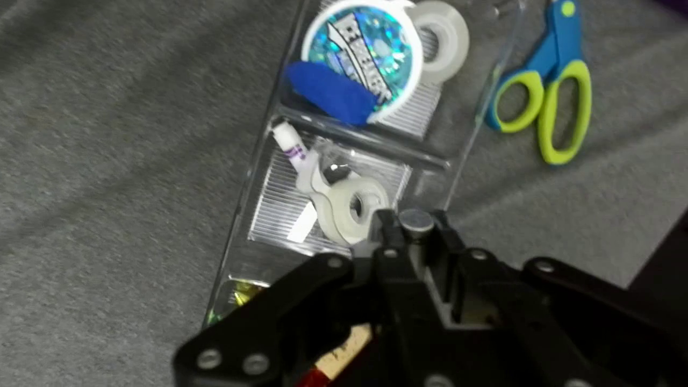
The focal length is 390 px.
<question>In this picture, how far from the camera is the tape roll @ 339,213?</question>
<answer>10.5 inches</answer>
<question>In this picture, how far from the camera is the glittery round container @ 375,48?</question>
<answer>9.8 inches</answer>
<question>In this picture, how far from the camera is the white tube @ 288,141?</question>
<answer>10.8 inches</answer>
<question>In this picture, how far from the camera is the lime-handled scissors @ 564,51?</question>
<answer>11.8 inches</answer>
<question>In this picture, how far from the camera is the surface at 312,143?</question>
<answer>11.3 inches</answer>
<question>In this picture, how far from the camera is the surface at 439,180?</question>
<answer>12.6 inches</answer>
